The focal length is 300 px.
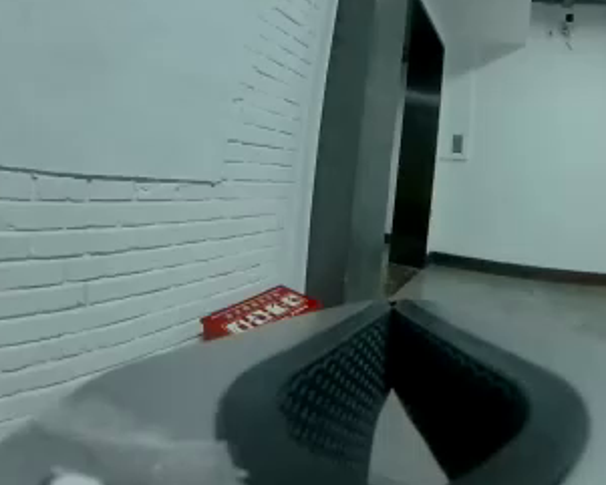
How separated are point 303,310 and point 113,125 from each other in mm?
771

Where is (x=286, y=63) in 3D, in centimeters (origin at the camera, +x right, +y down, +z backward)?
(-8.7, -65.4, -101.3)

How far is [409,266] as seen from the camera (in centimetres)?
328.7

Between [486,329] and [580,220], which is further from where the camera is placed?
[580,220]

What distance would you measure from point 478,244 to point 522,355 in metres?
3.453

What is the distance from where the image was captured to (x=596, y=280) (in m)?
2.379

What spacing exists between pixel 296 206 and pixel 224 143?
1.487 ft

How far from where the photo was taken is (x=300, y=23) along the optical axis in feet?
3.243

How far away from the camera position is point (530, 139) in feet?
8.037

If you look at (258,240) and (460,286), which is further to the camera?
(460,286)

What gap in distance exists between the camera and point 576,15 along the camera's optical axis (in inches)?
69.73

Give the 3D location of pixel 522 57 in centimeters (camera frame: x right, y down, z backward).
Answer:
(232.3, -187.5, -225.5)

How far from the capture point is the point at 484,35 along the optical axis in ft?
7.301

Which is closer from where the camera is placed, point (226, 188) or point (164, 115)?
point (164, 115)

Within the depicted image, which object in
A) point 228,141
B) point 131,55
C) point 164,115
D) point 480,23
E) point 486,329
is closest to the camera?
point 486,329

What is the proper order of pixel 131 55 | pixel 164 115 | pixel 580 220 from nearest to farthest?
1. pixel 131 55
2. pixel 164 115
3. pixel 580 220

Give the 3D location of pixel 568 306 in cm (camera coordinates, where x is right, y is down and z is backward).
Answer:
(217.1, 72.4, -207.3)

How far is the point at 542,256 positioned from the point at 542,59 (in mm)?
2186

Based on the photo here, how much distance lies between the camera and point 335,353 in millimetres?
90

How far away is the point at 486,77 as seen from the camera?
2.530 metres

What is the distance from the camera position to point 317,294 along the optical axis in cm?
137.6

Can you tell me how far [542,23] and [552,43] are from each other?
27.6 centimetres

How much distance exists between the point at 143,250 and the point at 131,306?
6.13 inches
